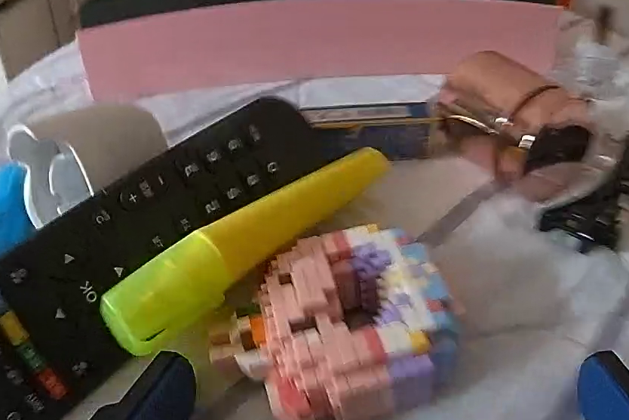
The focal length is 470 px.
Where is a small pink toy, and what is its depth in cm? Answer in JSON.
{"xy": [349, 336], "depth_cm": 10.0}
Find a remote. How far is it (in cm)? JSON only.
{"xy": [18, 343], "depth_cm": 8.7}
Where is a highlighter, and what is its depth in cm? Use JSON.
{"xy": [186, 282], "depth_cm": 10.4}
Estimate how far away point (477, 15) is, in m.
0.239
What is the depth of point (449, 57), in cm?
25.4
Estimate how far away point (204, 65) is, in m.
0.230
